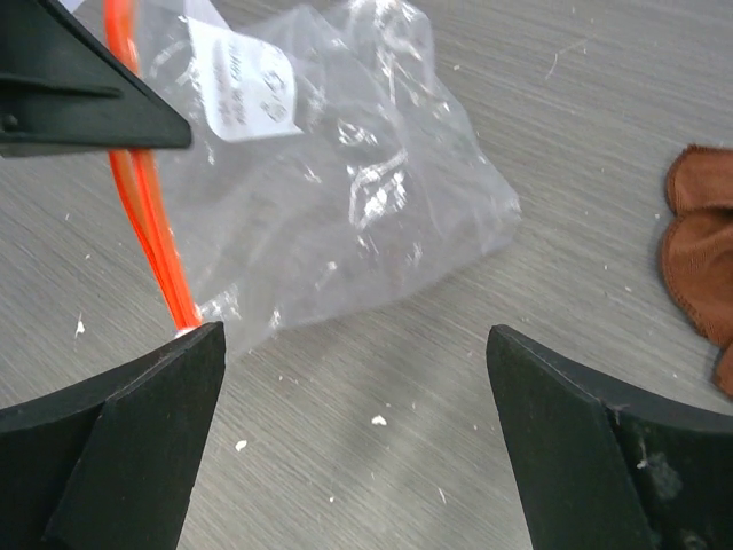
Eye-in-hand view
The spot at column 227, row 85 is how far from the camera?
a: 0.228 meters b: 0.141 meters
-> a: 0.228 meters
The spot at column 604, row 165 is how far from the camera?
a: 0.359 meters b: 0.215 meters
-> a: 0.359 meters
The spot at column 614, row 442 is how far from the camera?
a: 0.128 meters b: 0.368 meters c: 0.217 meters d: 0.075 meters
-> d: 0.075 meters
